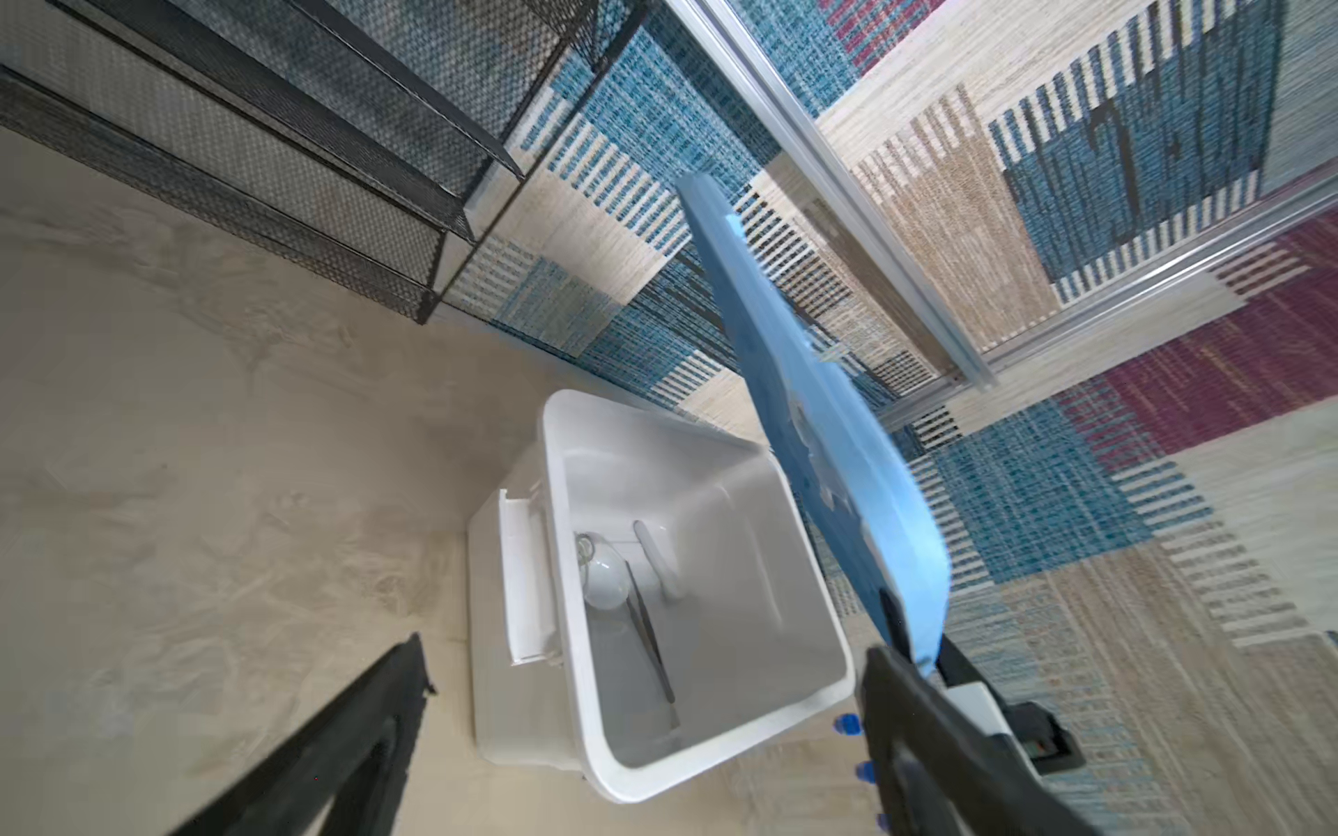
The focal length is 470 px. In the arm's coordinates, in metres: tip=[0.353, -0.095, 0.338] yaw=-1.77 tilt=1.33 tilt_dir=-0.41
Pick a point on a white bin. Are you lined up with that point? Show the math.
White bin: at (568, 694)
Going straight down, the gripper lands at: (258, 825)
Error right in the picture ≈ 0.087 m
Error up in the picture ≈ 0.043 m
Picture right, in the arm's axes = (cos(yaw), sin(yaw)) = (cos(-1.77), sin(-1.77)) = (-0.198, -0.980)
Picture up, in the arm's axes = (-sin(yaw), cos(yaw)) = (0.980, -0.198)
Move = error right · picture right + error up · picture up = 0.087 · (-0.198, -0.980) + 0.043 · (0.980, -0.198) = (0.025, -0.094) m
Goal = tip + move = (0.353, -0.095) + (0.025, -0.094) = (0.378, -0.189) m
Distance to move = √(0.025² + (-0.094)²) = 0.097 m
Lined up (within 0.02 m)? 0.097 ≥ 0.02, so no
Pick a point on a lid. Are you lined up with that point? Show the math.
Lid: at (852, 480)
Going straight down, the gripper lands at: (258, 825)
Error right in the picture ≈ 0.060 m
Error up in the picture ≈ 0.056 m
Picture right, in the arm's axes = (cos(yaw), sin(yaw)) = (cos(-1.77), sin(-1.77)) = (-0.198, -0.980)
Picture up, in the arm's axes = (-sin(yaw), cos(yaw)) = (0.980, -0.198)
Move = error right · picture right + error up · picture up = 0.060 · (-0.198, -0.980) + 0.056 · (0.980, -0.198) = (0.043, -0.070) m
Goal = tip + move = (0.353, -0.095) + (0.043, -0.070) = (0.396, -0.165) m
Distance to move = √(0.043² + (-0.070)²) = 0.082 m
Lined up (within 0.02 m)? 0.082 ≥ 0.02, so no
